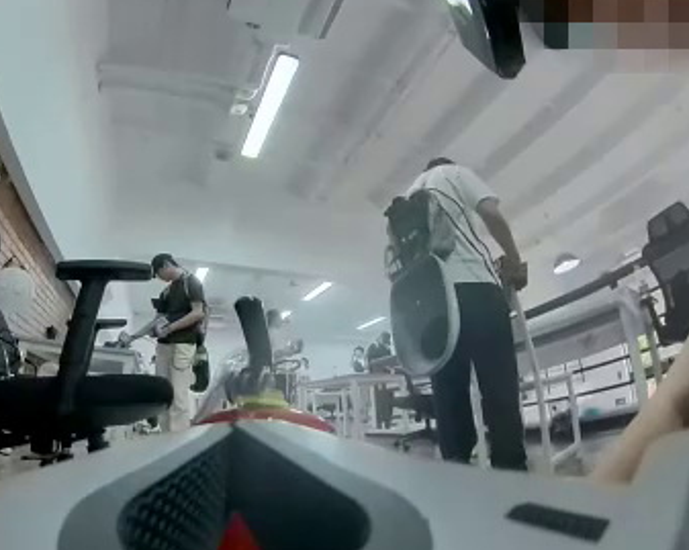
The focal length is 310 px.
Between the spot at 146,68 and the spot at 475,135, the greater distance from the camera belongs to the spot at 475,135.
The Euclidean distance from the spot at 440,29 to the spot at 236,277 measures 4.32 m.
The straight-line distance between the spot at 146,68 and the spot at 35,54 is 1.26 m.
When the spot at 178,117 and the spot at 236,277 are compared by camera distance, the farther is the spot at 236,277.
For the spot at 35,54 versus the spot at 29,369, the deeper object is the spot at 35,54.
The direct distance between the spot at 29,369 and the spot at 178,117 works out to 2.90 m.
